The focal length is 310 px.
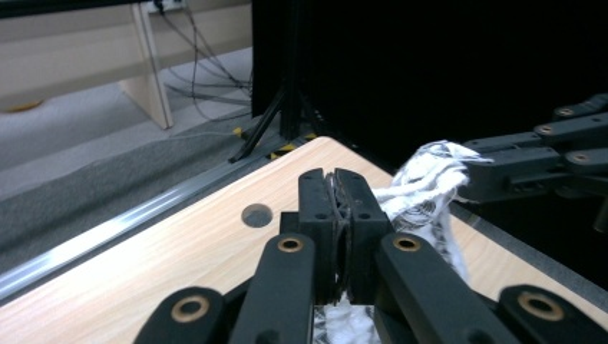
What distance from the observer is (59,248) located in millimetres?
1068

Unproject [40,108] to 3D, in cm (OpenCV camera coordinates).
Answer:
(-143.3, -34.9, 167.9)

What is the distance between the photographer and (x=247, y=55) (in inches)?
90.71

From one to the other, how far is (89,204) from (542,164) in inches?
57.99

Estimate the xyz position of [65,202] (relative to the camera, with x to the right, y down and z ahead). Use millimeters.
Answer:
(-954, 122, 1232)

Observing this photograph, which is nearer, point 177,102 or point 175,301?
point 175,301

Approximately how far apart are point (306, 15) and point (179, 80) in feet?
3.590

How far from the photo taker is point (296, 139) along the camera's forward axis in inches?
66.84

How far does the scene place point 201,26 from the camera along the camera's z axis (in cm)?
148.8

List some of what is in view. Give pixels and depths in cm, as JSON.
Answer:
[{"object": "fabric", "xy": [422, 194], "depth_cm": 12.2}]

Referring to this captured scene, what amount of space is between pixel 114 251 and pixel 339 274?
44.3 cm

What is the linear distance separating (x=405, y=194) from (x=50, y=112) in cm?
210.5

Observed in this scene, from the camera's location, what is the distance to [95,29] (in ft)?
3.915

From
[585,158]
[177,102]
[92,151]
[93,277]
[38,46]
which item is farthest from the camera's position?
[177,102]

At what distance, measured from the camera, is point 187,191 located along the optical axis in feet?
4.383

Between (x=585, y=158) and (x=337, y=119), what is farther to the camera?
(x=337, y=119)

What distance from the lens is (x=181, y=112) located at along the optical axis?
1.771 m

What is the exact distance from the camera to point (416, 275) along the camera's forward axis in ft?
0.199
